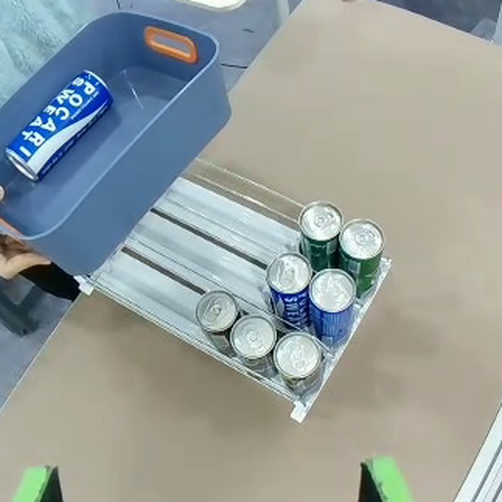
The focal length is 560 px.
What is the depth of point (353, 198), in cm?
79.6
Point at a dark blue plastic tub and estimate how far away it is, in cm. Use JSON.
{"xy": [159, 67], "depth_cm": 64.9}
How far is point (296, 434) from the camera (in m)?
0.69
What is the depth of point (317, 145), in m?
0.84
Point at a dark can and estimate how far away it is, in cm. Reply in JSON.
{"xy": [288, 277], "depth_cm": 61.7}
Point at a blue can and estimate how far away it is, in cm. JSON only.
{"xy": [83, 100], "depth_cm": 60.3}
